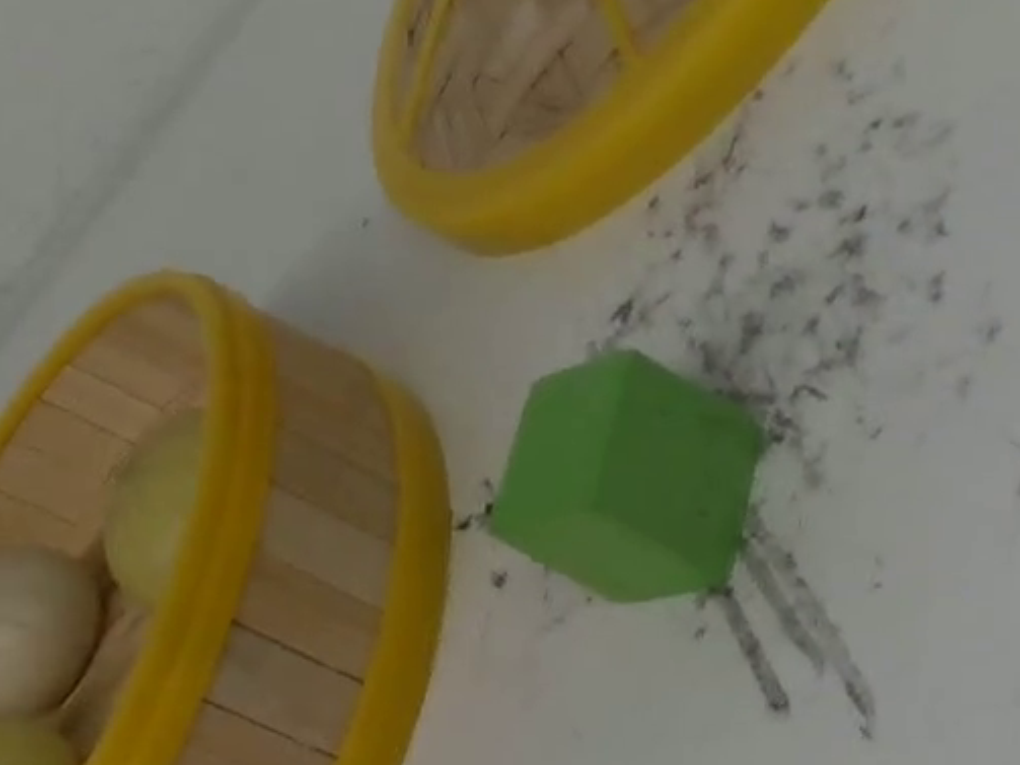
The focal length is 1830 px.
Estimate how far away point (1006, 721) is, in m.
0.28
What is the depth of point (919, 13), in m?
0.38
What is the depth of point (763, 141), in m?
0.41
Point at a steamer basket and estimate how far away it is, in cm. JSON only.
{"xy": [246, 701], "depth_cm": 40.3}
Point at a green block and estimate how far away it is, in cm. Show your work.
Pixel: (633, 447)
Opposite edges: (514, 443), (745, 513)
Size in pixels = √((745 − 514)² + (513 − 443)²) = 241 px
Real size ≈ 4.6 cm
Depth = focal length × real size ÷ size in pixels = 1830 × 4.6 ÷ 241 = 34.9 cm
